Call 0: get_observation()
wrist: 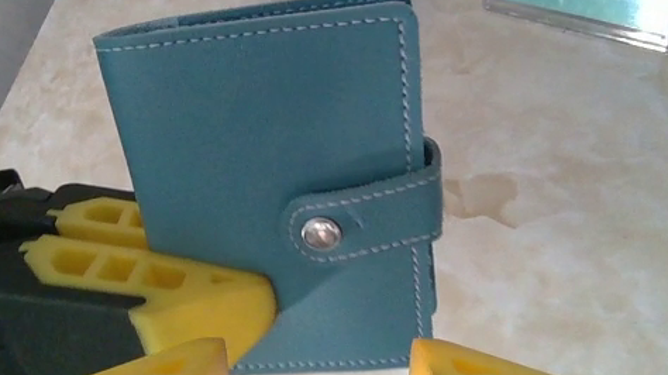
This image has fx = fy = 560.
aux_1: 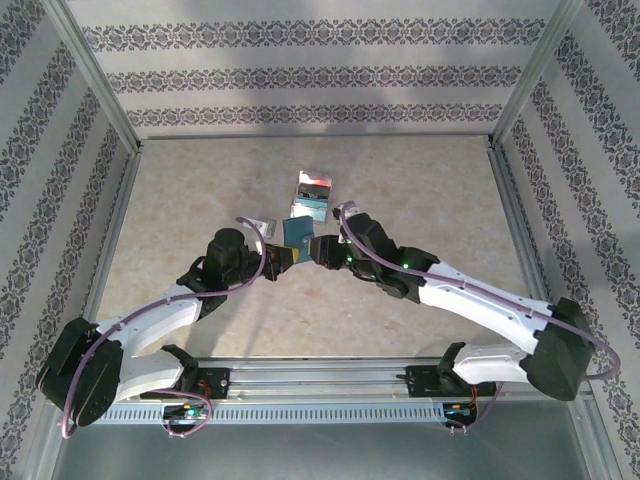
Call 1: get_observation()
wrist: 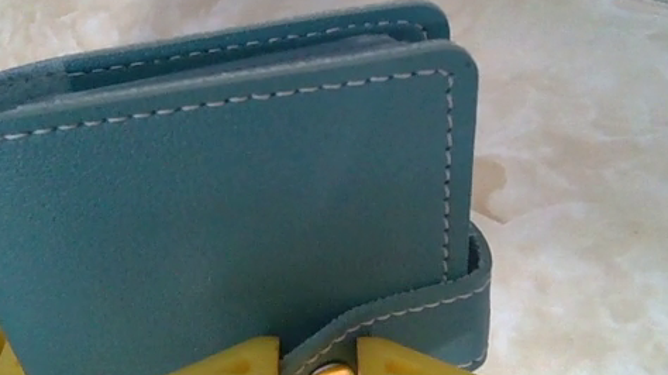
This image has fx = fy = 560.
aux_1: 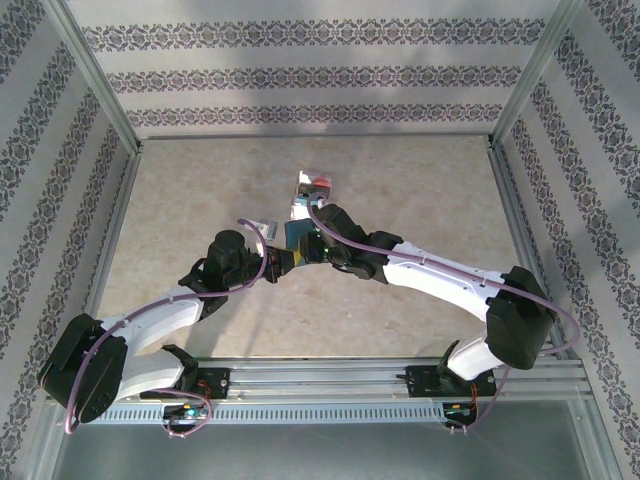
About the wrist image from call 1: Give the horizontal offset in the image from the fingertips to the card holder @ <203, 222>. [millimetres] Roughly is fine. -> 16 millimetres to the left
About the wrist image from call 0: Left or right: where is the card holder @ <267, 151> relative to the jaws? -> left
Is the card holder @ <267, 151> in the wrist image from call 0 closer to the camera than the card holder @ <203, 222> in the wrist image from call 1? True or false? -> false
